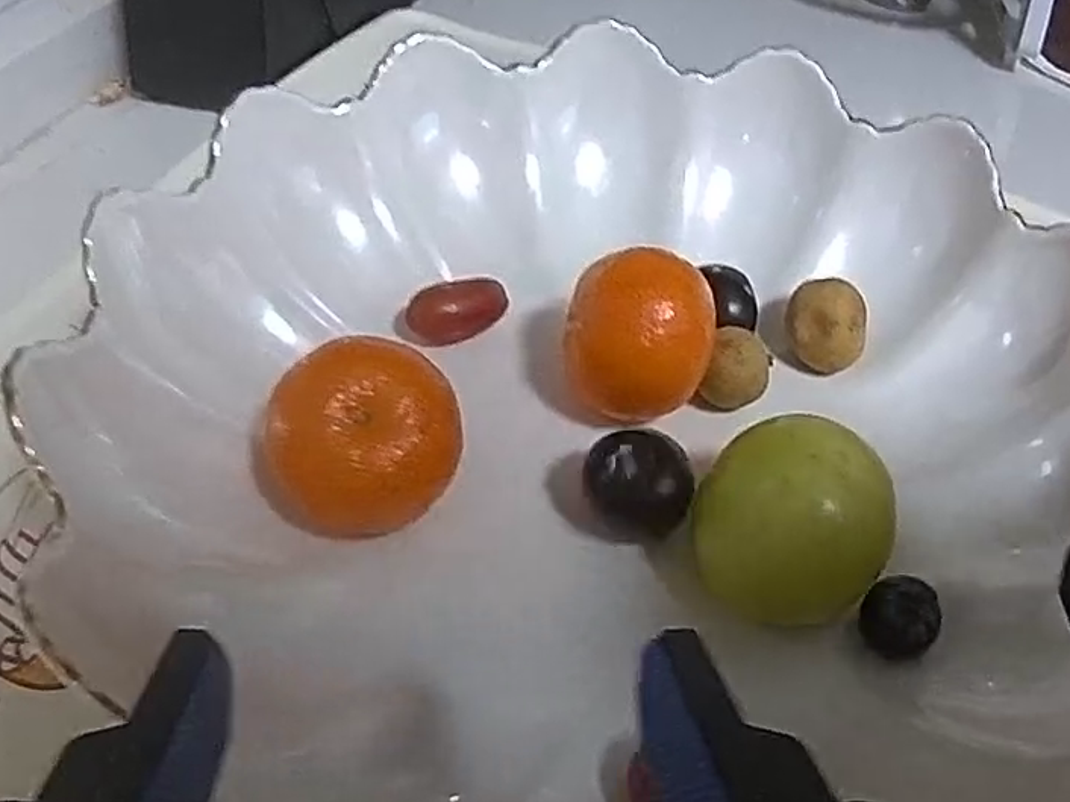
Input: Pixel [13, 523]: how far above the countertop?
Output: Approximately 0.0 inches
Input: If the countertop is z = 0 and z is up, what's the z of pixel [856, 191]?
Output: Approximately 1.7 inches
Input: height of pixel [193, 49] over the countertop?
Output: Approximately 1.2 inches
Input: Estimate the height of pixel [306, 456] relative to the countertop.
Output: Approximately 1.5 inches
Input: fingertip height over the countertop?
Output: Approximately 3.2 inches
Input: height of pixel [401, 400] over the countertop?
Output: Approximately 1.8 inches
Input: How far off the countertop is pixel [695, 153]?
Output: Approximately 1.6 inches
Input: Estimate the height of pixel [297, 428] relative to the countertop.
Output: Approximately 1.7 inches
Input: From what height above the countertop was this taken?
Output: Approximately 7.9 inches
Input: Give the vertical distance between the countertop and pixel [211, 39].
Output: Approximately 1.4 inches
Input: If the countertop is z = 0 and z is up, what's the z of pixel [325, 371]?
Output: Approximately 2.0 inches
